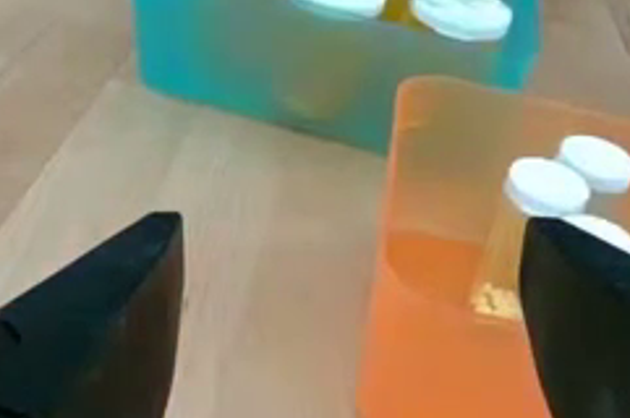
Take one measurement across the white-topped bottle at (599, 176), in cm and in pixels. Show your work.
Real size ≈ 2.5 cm
Edge pixels: (559, 152), (626, 193)
Size in the image = √((626 − 559)² + (193 − 152)²) = 79 px
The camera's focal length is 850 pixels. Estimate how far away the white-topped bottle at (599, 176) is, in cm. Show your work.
Distance from the camera = focal length × real size ÷ size in the image = 850 × 2.5 ÷ 79 = 26.9 cm
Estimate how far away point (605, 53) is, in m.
0.54
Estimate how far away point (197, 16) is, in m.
0.37
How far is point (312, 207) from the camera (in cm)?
35.1
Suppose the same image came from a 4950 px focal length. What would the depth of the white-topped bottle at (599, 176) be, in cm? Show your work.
Distance from the camera = focal length × real size ÷ size in the image = 4950 × 2.5 ÷ 79 = 156.6 cm
